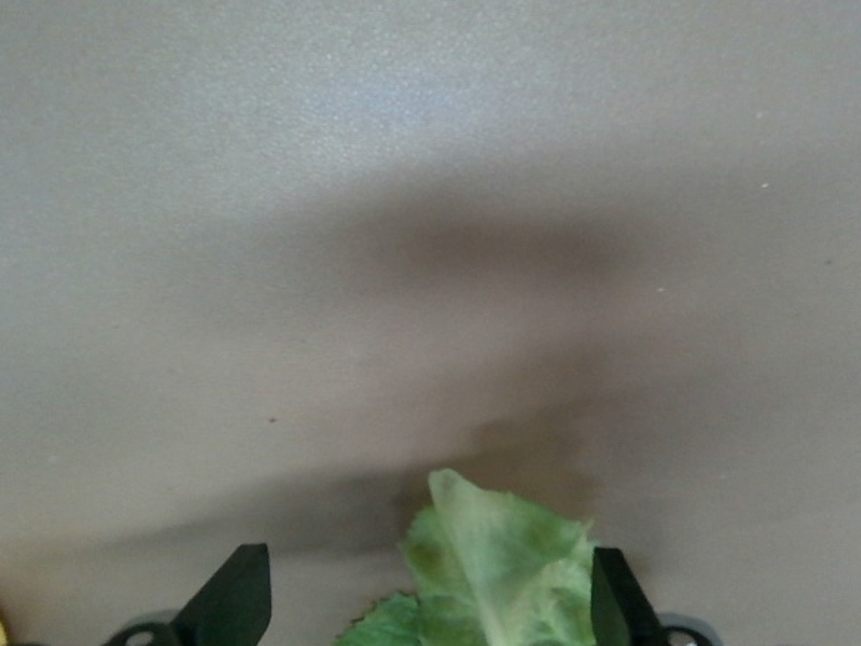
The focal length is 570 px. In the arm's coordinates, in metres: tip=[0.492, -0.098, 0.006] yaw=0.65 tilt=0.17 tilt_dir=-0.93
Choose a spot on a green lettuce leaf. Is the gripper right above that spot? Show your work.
Green lettuce leaf: pixel (493, 605)
Going straight down, the gripper lands at: (436, 556)
Error right in the picture ~ 0.015 m
Error up in the picture ~ -0.004 m
Picture right, in the arm's axes = (cos(yaw), sin(yaw)) = (cos(0.65), sin(0.65)) = (0.796, 0.605)
Picture up, in the arm's axes = (-sin(yaw), cos(yaw)) = (-0.605, 0.796)
Move = error right * picture right + error up * picture up = 0.015 * (0.796, 0.605) + (-0.004) * (-0.605, 0.796) = (0.014, 0.006) m
New position = tip + move = (0.492, -0.098) + (0.014, 0.006) = (0.506, -0.092) m
Distance to move = sqrt(0.014**2 + 0.006**2) = 0.015 m
Lined up (within 0.02 m)? 0.015 < 0.02, so yes
